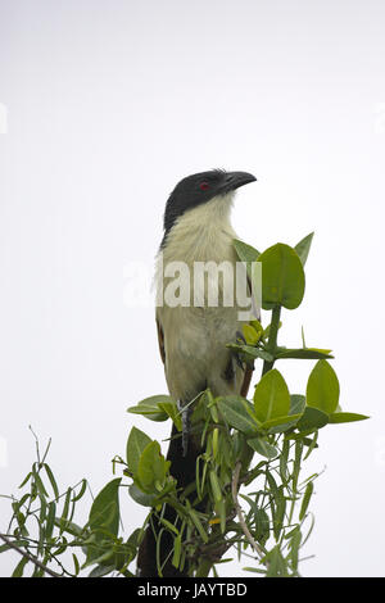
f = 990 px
- Please report the distance between the lens and the green stem seen at (x=272, y=338). I need it in cm. Just the number.
= 63.3
- The bird seen at (x=195, y=323) width, in cm? Just the number.
= 7.1
- How far from the camera would you say the branch seen at (x=240, y=511) is, in cm? Just the number.
= 58.6
- What distance is the bird seen at (x=195, y=323) from the camera at, in cm? Just the number.
= 84.8
